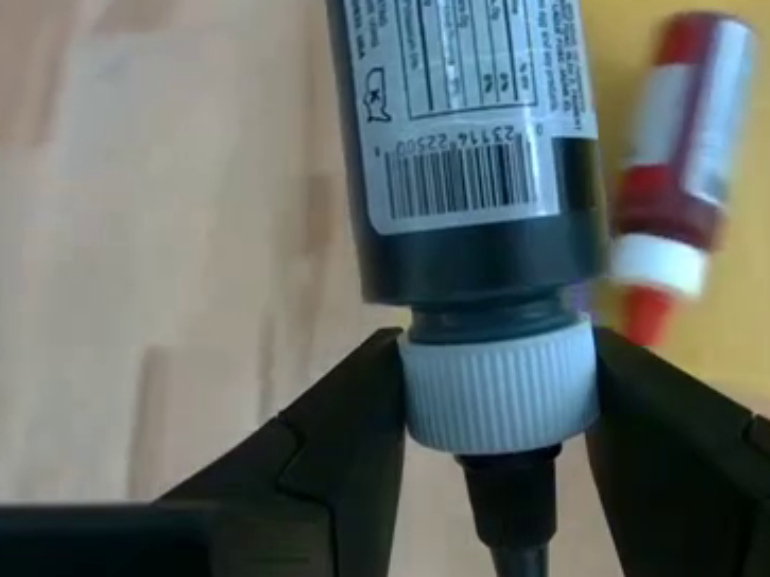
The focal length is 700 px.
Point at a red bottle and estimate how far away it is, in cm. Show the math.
Pixel: (679, 168)
Edge pixels: (624, 167), (728, 189)
Size in pixels = √((728 − 624)² + (189 − 167)²) = 106 px
Actual size ≈ 3.3 cm
Depth = focal length × actual size ÷ size in pixels = 700 × 3.3 ÷ 106 = 21.8 cm
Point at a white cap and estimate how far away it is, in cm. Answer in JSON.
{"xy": [501, 393], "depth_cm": 8.4}
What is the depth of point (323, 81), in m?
0.27
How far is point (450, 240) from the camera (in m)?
0.08
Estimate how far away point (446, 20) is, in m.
0.08
